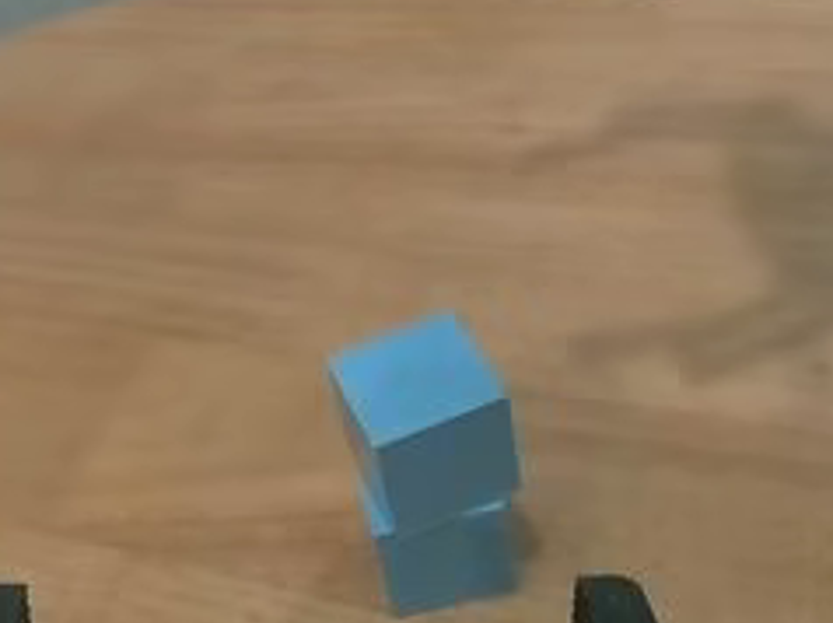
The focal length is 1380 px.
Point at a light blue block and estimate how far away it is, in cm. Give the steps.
Pixel: (421, 390)
Edge pixels: (396, 329), (463, 514)
Apparent span = √((463 − 396)² + (514 − 329)²) = 197 px
Real span ≈ 4.2 cm
Depth = focal length × real span ÷ apparent span = 1380 × 4.2 ÷ 197 = 29.4 cm
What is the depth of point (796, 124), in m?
0.415
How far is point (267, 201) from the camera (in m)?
0.450
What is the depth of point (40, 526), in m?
0.365
